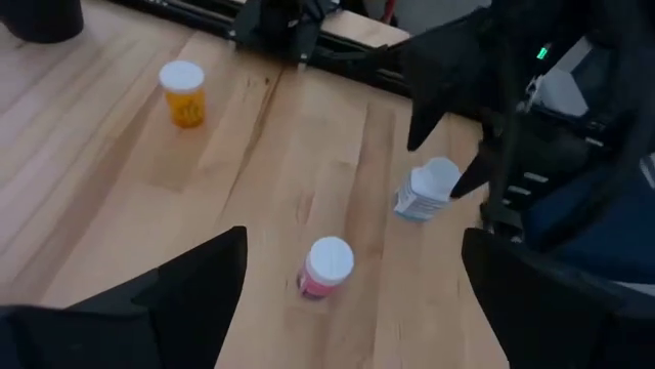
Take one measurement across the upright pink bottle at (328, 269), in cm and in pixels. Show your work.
Real size ~ 3.7 cm
Edge pixels: (305, 258), (345, 278)
Size in the image = sqrt((345 - 305)**2 + (278 - 258)**2) = 45 px
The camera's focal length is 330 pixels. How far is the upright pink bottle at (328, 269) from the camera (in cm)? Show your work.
Depth = focal length * real size / size in the image = 330 * 3.7 / 45 = 27.1 cm
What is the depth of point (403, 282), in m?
0.37
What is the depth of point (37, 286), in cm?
28.0
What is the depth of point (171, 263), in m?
0.08
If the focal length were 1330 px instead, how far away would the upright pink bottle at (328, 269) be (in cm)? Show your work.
Depth = focal length * real size / size in the image = 1330 * 3.7 / 45 = 109.4 cm
